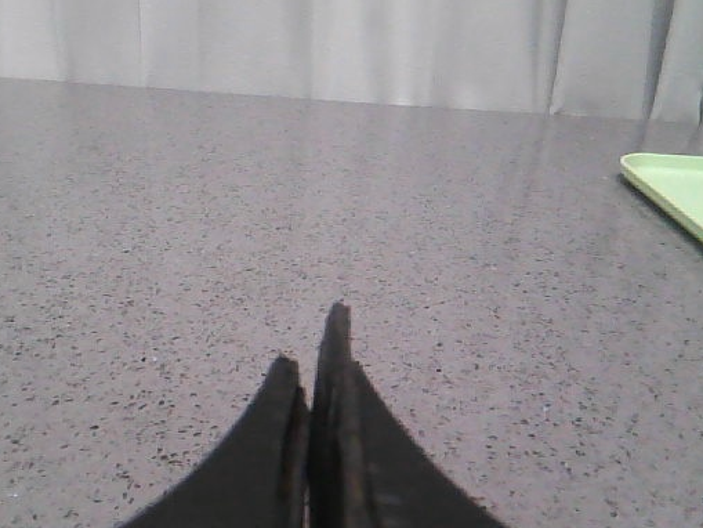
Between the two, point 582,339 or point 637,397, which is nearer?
point 637,397

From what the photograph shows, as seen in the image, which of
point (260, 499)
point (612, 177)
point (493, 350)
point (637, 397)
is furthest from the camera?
point (612, 177)

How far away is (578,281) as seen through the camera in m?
0.364

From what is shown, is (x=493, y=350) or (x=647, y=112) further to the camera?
(x=647, y=112)

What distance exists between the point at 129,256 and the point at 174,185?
11.5cm

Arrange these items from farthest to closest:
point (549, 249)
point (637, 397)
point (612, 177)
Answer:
point (612, 177) > point (549, 249) > point (637, 397)

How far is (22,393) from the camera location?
9.56 inches

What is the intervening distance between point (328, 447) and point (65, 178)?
40.6cm

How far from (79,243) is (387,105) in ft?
1.483

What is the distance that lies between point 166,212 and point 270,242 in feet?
0.249

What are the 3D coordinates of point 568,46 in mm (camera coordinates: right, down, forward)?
(226, -228, 721)

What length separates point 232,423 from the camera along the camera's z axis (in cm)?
24.6

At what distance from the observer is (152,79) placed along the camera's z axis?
2.380ft

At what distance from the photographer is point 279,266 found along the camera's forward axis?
354 mm

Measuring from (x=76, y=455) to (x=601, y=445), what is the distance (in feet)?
0.584

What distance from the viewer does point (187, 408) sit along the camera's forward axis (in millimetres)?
243

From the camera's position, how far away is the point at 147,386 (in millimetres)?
252

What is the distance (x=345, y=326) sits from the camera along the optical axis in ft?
0.430

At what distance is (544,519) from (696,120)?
2.215 ft

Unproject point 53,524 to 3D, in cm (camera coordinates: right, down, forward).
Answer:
(-8.5, 7.4, 19.1)

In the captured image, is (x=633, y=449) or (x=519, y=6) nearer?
(x=633, y=449)

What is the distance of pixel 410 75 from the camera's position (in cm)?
73.3

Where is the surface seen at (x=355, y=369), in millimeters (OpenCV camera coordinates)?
(1, 18, 115)
